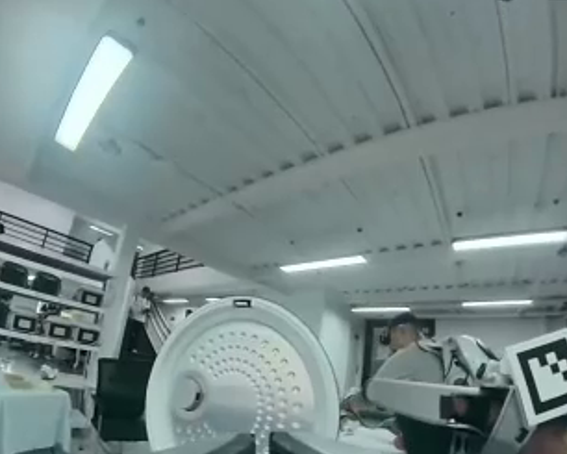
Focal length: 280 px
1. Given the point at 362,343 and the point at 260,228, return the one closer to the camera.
point at 260,228
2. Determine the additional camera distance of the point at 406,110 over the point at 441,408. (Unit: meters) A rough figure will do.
1.7
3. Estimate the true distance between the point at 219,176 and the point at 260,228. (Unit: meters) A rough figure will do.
1.1
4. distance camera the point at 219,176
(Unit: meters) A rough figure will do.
2.8
